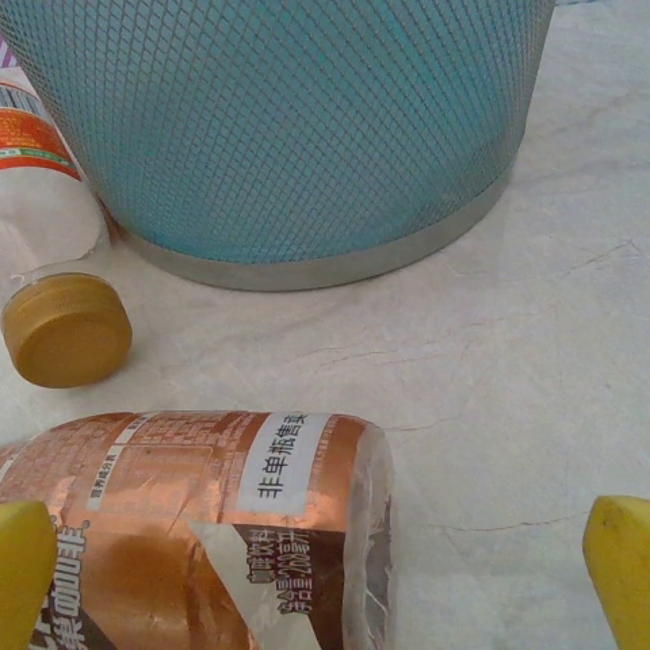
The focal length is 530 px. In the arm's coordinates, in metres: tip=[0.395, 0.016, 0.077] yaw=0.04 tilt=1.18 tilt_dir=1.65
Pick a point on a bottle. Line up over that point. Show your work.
Bottle: pixel (23, 220)
Going straight down, the gripper lands at: (320, 531)
Gap right in the picture ≈ -0.112 m
Gap up in the picture ≈ 0.126 m
Picture right, in the arm's axes = (cos(yaw), sin(yaw)) = (cos(0.04), sin(0.04)) = (0.999, 0.040)
Picture up, in the arm's axes = (-sin(yaw), cos(yaw)) = (-0.040, 0.999)
Move = gap right · picture right + gap up · picture up = -0.112 · (0.999, 0.040) + 0.126 · (-0.040, 0.999) = (-0.117, 0.121) m
New position = tip + move = (0.395, 0.016) + (-0.117, 0.121) = (0.278, 0.137) m
Distance to move = √((-0.117)² + 0.121²) = 0.168 m
Lined up before moving (within 0.02 m)? 0.168 ≥ 0.02, so no
